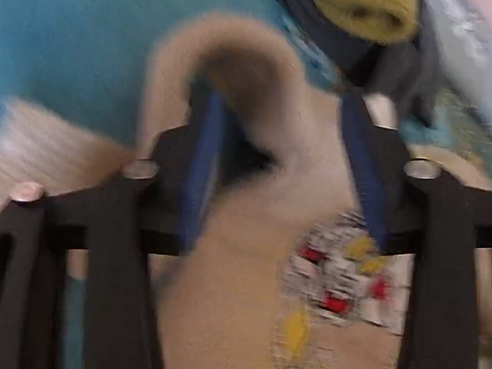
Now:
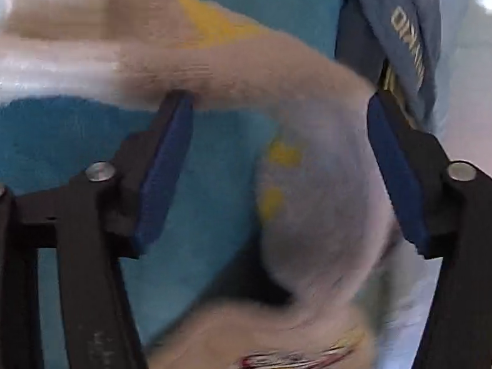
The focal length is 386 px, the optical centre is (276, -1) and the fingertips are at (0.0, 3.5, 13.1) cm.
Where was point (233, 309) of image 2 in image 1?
[227, 191]
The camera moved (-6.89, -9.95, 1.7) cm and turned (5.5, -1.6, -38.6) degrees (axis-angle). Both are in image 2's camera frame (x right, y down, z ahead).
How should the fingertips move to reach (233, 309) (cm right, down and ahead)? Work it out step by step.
In image 1: (227, 191)
Lens distortion: too large to triangulate
Estimated depth ~ 19.2 cm
Right of the camera ~ -2.9 cm
Down from the camera ~ 20.4 cm
From the fingertips = (right, down, depth) - fingertips = (-2.9, 20.4, 19.2) - (0.0, 3.5, 13.1) = (-2.9, 16.9, 6.1) cm
Between the fingers? no
